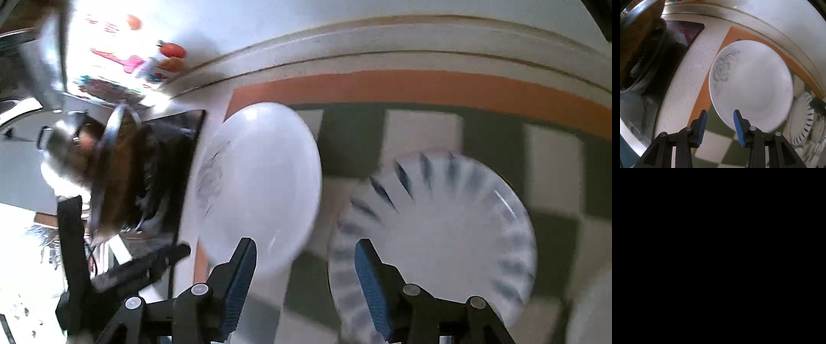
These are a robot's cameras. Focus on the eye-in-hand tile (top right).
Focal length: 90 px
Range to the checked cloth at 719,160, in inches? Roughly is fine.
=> 7 inches
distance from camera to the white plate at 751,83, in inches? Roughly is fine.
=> 9 inches
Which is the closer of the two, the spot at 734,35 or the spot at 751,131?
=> the spot at 751,131
